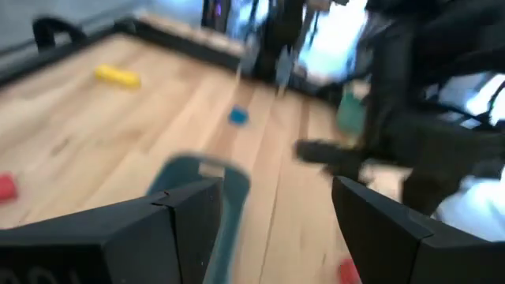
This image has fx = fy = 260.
Pulling the red block at [8, 185] toward the side edge of the photo it's farthest from: right or left?
right
Were the red block at [8, 185] exchanged with an item placed at the very middle of the picture, in which direction, right or left, would the red block at [8, 185] be carried?
right
